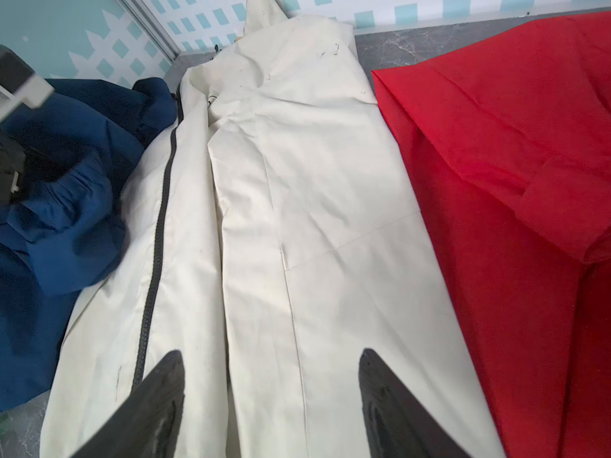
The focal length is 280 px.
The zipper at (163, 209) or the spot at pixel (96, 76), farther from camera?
the spot at pixel (96, 76)
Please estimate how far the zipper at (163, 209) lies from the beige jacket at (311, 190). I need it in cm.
17.4 centimetres
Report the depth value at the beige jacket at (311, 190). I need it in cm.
24.3 centimetres
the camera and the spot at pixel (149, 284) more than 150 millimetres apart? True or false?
true
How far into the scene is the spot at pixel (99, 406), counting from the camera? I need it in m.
0.247 metres
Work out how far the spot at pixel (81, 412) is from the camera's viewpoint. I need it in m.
0.267 metres
